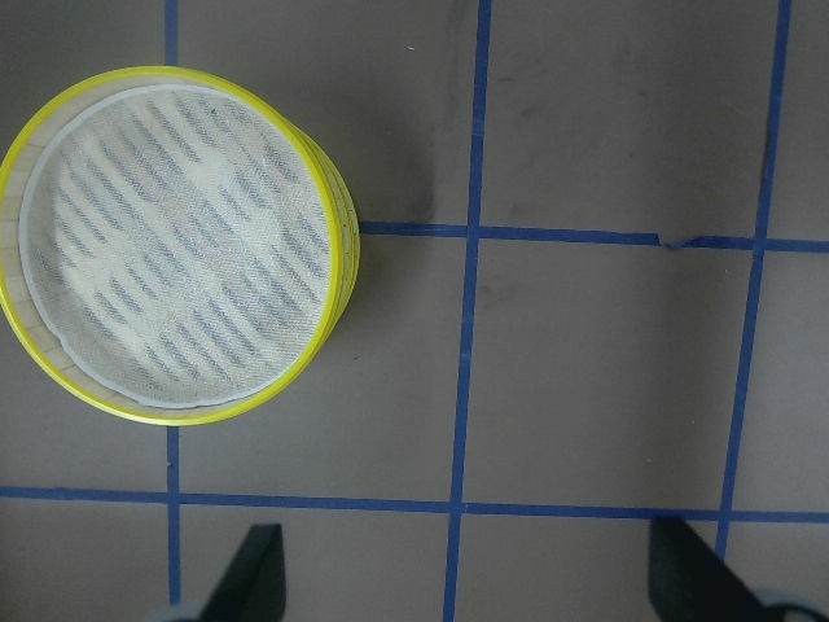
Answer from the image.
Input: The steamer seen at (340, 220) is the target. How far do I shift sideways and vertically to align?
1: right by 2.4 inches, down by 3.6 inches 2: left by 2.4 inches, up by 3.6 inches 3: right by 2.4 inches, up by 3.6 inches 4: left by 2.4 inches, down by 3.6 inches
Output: 2
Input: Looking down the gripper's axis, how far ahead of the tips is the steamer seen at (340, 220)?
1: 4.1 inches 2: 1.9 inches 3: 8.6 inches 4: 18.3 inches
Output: 3
